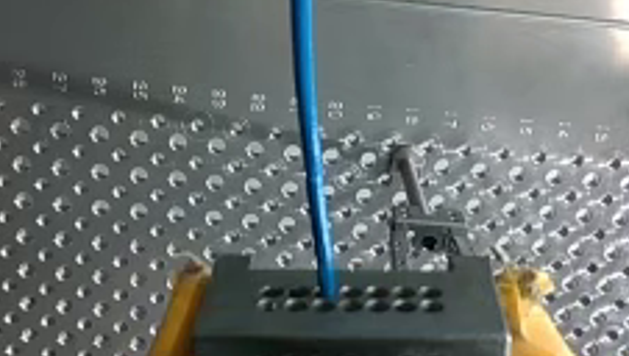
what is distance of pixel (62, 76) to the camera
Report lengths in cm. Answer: 46 cm
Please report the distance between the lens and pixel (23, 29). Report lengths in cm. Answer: 45 cm
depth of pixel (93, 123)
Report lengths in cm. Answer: 46 cm
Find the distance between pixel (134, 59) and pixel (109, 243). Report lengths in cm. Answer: 11 cm
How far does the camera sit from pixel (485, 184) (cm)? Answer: 46 cm
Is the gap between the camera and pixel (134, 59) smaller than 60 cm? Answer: yes
